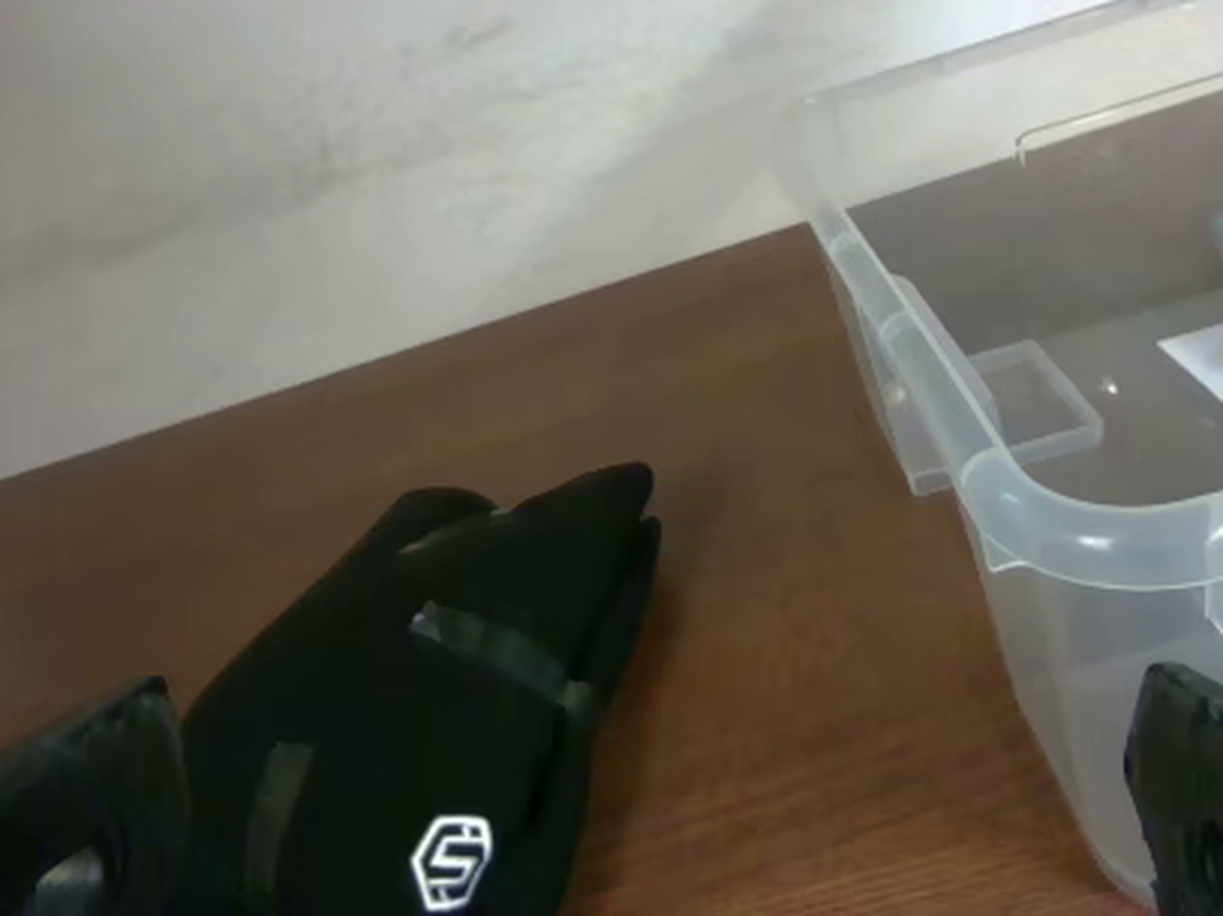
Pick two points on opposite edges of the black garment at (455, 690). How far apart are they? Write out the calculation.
True size ≈ 12.6 cm
Endpoints: (208, 690), (614, 690)
Apparent size = 614 − 208 = 406 px
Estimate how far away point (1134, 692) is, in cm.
18.0
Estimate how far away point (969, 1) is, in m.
0.572
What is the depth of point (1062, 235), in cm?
40.2
